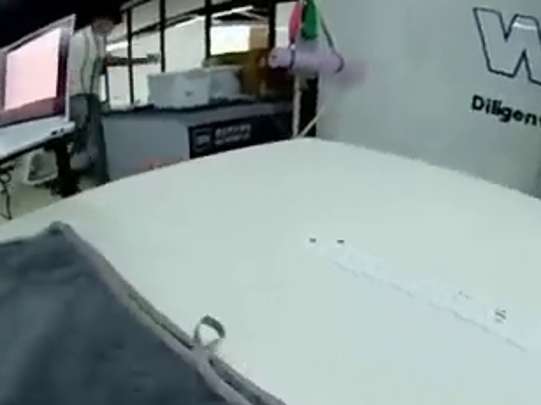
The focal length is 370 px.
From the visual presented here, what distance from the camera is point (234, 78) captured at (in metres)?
2.70

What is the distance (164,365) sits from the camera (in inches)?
8.88

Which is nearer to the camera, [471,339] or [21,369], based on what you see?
[21,369]

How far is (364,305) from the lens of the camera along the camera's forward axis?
316mm

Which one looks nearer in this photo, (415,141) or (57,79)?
(57,79)

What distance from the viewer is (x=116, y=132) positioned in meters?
2.69

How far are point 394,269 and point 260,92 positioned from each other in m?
2.58

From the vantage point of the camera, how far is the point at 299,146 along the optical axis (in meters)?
1.01

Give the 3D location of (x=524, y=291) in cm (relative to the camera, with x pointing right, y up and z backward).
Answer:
(28.8, -8.2, -34.2)

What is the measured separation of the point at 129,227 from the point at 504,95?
241.7cm

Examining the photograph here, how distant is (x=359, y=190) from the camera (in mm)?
640

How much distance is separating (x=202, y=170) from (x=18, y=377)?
58.7 centimetres

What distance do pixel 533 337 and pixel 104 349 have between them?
374mm

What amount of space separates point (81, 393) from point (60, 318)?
0.10m

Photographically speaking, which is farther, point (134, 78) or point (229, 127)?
point (134, 78)

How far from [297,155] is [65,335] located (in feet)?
2.35

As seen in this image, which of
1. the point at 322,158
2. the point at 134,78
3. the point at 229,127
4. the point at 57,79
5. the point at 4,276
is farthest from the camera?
the point at 134,78

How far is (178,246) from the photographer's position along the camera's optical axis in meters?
0.43

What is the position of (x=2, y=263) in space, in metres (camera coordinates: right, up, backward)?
(-0.315, -0.051, -0.352)

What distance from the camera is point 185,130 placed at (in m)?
2.20

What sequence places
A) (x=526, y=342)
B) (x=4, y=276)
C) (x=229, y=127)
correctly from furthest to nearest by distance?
(x=229, y=127) > (x=4, y=276) > (x=526, y=342)

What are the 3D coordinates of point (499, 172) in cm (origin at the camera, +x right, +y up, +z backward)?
(151.2, 29.0, -215.8)

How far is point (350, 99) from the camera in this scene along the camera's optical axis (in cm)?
266.2
